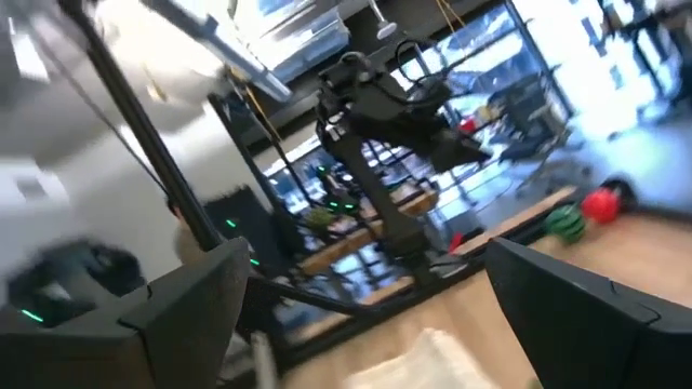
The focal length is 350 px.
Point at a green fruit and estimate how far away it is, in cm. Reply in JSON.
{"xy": [566, 223], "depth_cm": 60.9}
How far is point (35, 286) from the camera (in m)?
3.322
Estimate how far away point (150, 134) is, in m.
0.737
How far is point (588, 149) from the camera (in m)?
3.629
